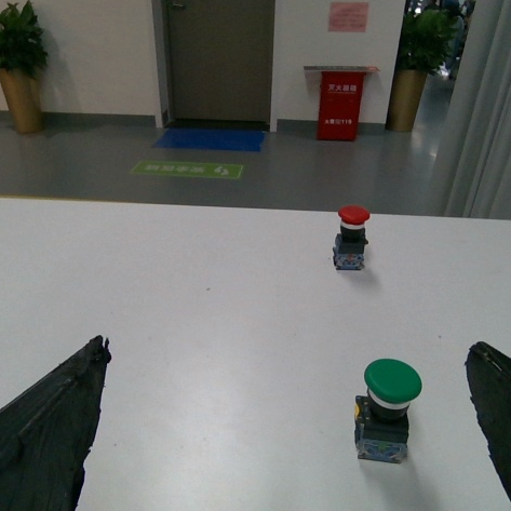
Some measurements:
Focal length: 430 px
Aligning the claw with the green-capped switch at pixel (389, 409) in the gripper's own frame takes 88 millimeters right and 159 millimeters down.
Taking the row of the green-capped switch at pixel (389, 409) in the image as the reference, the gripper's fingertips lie above it.
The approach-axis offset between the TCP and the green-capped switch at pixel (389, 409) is 119 millimeters.
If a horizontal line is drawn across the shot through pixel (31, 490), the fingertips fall above it.
